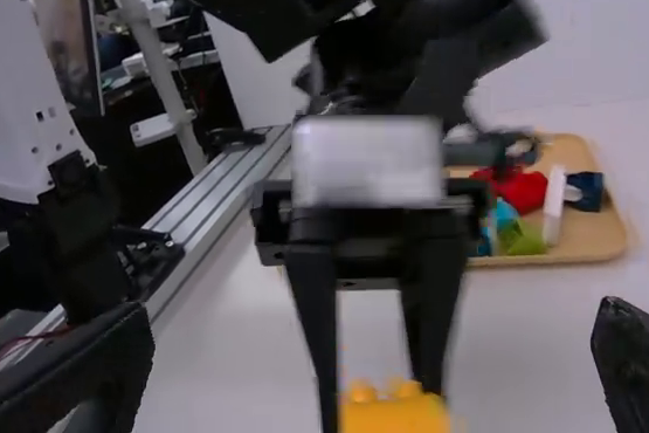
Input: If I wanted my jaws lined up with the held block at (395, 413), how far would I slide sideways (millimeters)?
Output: 8 mm right
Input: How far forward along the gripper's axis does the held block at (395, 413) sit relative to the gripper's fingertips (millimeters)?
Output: About 20 mm
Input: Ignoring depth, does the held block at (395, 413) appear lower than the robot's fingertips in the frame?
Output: Yes
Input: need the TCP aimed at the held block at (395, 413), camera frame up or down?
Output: Down
